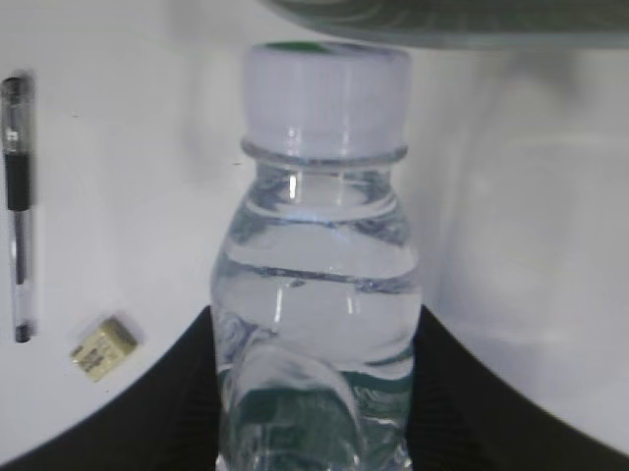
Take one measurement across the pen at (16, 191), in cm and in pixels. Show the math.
Physical size ≈ 14.8 cm
Edges: (15, 77), (18, 341)
Size in pixels = √((18 - 15)² + (341 - 77)²) = 264 px
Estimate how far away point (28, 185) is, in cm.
25.2
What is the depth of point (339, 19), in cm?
19.1
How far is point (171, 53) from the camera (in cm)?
21.5
